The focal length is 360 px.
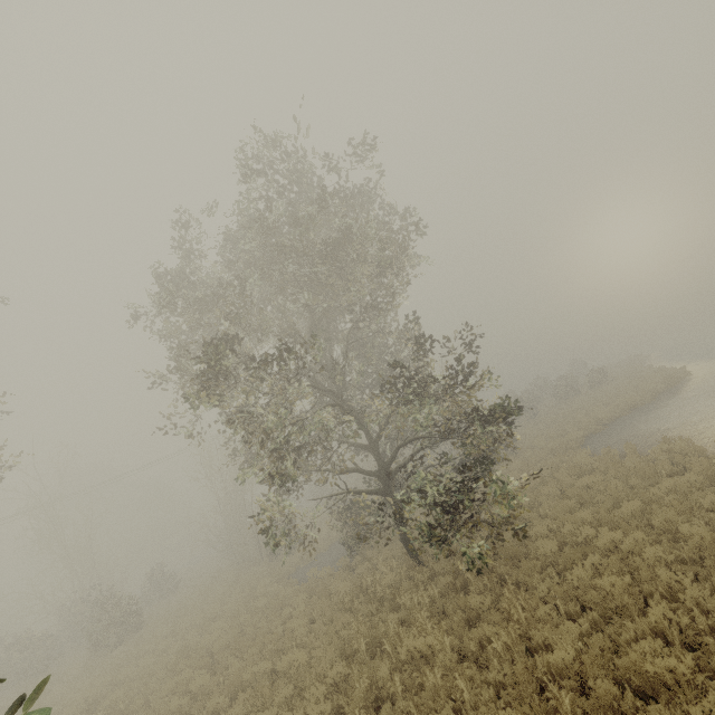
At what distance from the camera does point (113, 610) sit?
2123 cm

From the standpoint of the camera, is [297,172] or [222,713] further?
[297,172]

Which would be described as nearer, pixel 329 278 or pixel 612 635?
pixel 612 635

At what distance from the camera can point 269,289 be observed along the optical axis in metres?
13.5

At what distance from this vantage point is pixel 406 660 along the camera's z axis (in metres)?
8.38

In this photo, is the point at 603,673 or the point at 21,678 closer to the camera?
the point at 603,673

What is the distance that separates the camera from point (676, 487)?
33.3 ft

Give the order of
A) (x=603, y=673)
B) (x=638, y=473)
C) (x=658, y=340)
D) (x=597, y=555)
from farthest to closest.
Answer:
1. (x=658, y=340)
2. (x=638, y=473)
3. (x=597, y=555)
4. (x=603, y=673)

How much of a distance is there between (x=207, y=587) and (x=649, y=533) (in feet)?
88.6

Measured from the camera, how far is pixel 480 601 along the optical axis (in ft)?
29.8

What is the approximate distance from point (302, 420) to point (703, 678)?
8640 millimetres

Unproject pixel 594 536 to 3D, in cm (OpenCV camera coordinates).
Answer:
(673, 509, 1014)

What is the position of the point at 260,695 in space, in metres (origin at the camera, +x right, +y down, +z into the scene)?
(-2.37, 8.30, 8.78)

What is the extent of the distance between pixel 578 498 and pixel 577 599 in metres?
4.77

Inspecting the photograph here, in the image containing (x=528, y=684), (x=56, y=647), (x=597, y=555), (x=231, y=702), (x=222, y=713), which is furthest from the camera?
(x=56, y=647)

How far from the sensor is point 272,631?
13281 millimetres

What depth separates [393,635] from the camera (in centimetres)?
868

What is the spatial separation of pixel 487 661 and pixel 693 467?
335 inches

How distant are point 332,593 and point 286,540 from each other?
6.73 metres

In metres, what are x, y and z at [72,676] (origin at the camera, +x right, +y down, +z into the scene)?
(-14.86, 16.60, 18.61)

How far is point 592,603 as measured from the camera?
726 centimetres
